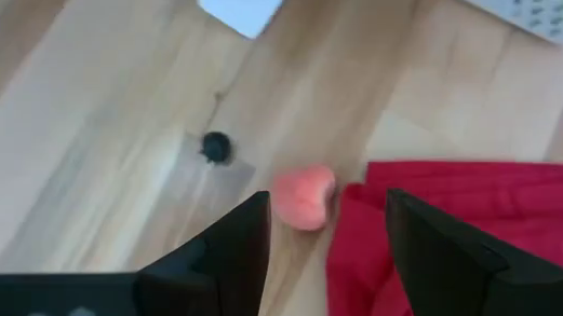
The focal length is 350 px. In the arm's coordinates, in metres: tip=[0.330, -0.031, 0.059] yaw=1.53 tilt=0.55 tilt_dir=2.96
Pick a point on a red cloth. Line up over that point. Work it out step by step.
Red cloth: at (558, 209)
Spot straight below the gripper: (307, 207)
Gap right in the picture ≈ 0.127 m
Gap up in the picture ≈ -0.001 m
Picture right, in the arm's axes = (cos(yaw), sin(yaw)) = (cos(1.53), sin(1.53)) = (0.041, 0.999)
Picture up, in the arm's axes = (-sin(yaw), cos(yaw)) = (-0.999, 0.041)
Move = gap right * picture right + gap up * picture up = 0.127 * (0.041, 0.999) + (-0.001) * (-0.999, 0.041) = (0.006, 0.127) m
Goal = tip + move = (0.330, -0.031) + (0.006, 0.127) = (0.336, 0.096) m
Distance to move = sqrt(0.006^2 + 0.127^2) = 0.127 m
Lined up already (within 0.02 m)? 0.127 >= 0.02, so no
